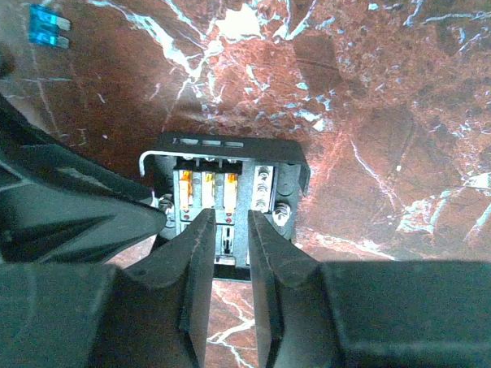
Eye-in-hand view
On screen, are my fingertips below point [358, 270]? no
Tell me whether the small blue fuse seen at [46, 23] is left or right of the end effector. left
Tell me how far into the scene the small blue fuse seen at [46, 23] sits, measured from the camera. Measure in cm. approximately 16.2 centimetres
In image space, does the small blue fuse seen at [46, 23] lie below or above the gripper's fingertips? above
